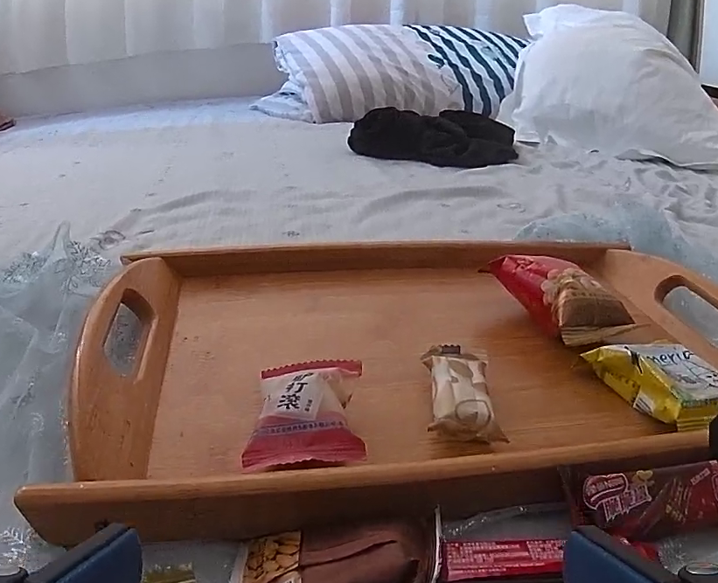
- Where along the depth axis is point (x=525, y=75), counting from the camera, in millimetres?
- 1194 millimetres
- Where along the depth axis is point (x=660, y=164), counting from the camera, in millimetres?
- 1030 millimetres
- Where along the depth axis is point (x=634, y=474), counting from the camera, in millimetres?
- 217 millimetres
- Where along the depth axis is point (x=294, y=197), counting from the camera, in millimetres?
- 654 millimetres
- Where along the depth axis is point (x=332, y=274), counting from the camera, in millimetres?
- 435 millimetres
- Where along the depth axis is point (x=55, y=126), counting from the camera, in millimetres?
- 1360 millimetres
